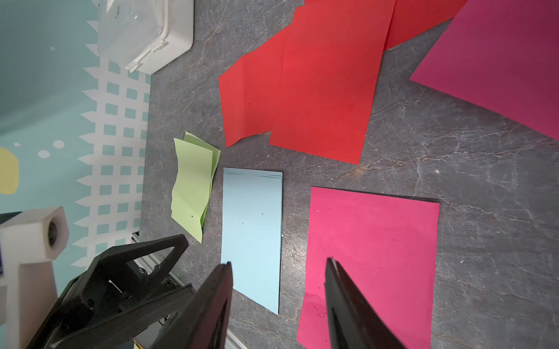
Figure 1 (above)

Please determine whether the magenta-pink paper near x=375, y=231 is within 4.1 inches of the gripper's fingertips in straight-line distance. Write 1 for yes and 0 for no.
0
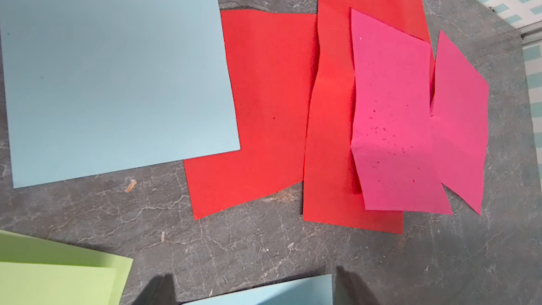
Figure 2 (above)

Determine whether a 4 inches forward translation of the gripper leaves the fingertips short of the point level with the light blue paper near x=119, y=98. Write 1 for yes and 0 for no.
1
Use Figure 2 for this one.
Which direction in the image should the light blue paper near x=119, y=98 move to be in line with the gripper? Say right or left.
Right.
